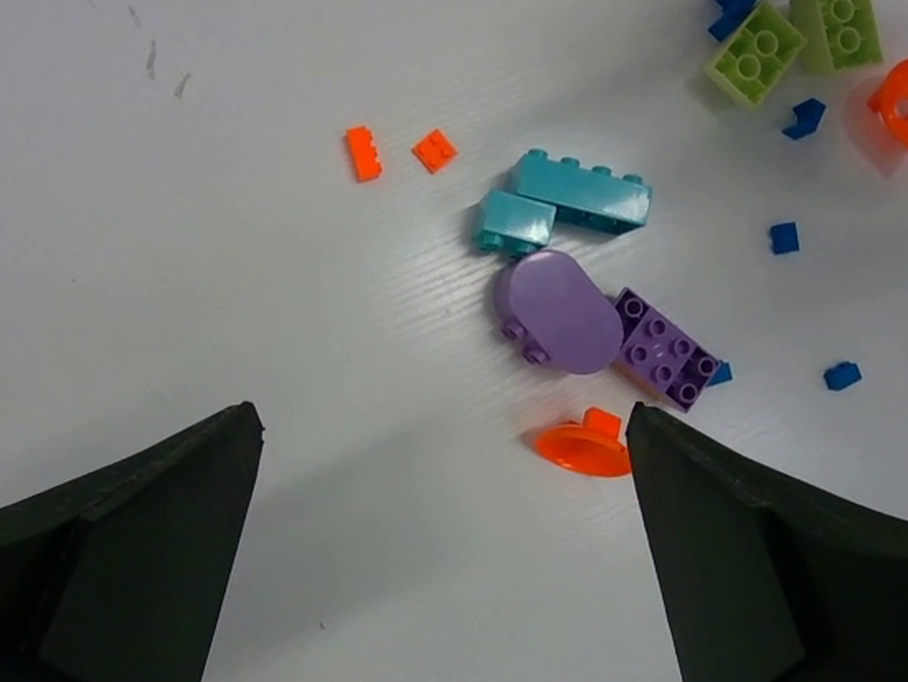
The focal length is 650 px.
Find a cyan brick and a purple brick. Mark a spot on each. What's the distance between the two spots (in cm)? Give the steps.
Cyan brick: pixel (583, 192), depth: about 29.7 cm
Purple brick: pixel (666, 345), depth: about 31.6 cm
Offset in the image plane: about 8.3 cm
Depth offset = 31.6 - 29.7 = 1.9 cm
Straight-line distance = sqrt(offset in the image plane^2 + depth offset^2) = sqrt(8.3^2 + 1.9^2) = 8.5 cm
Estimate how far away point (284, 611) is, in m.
0.30
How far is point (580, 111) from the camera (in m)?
0.33
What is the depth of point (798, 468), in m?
0.35
